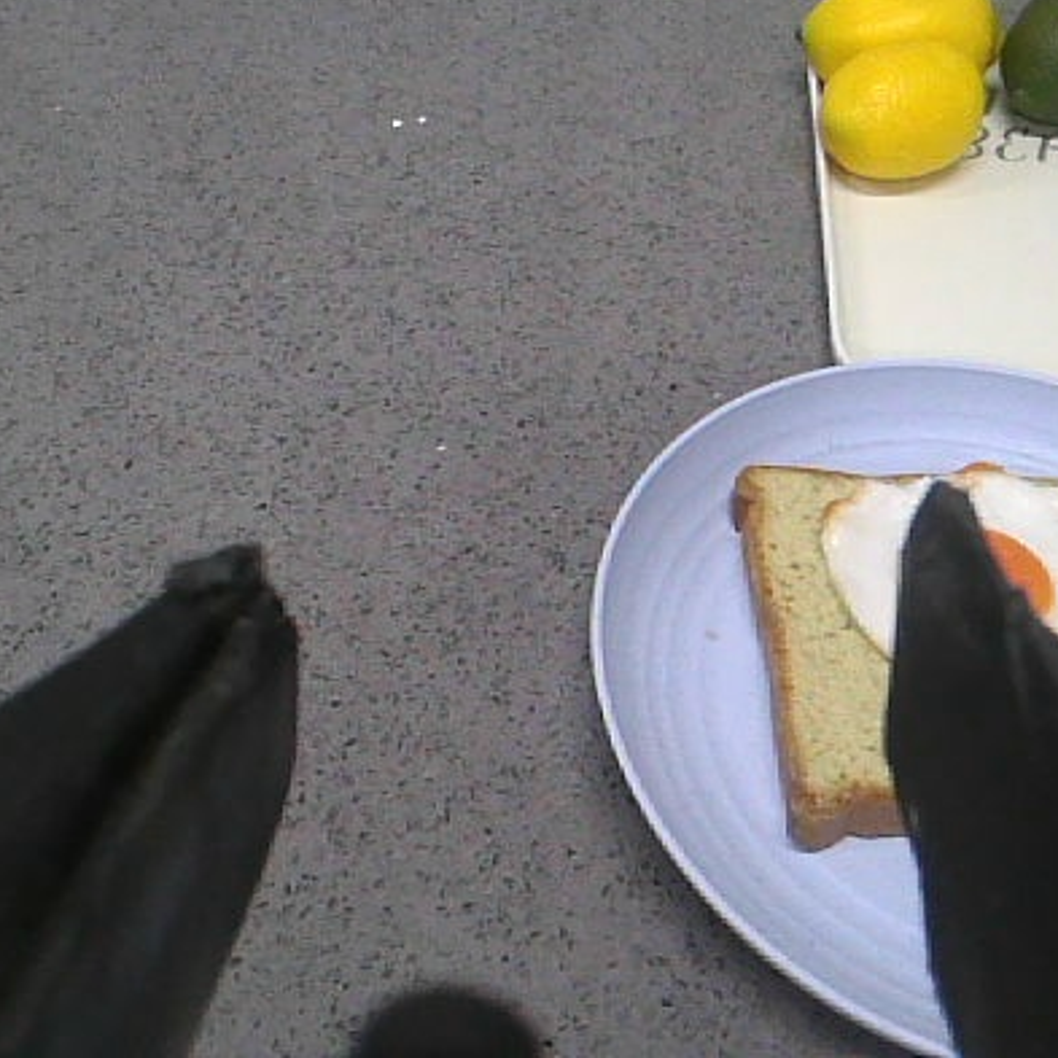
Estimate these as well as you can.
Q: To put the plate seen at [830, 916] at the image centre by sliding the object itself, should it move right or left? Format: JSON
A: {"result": "left"}
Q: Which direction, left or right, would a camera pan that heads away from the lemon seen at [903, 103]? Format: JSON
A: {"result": "left"}
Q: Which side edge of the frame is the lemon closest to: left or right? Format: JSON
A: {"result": "right"}
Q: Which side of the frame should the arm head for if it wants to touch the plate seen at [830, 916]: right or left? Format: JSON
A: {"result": "right"}
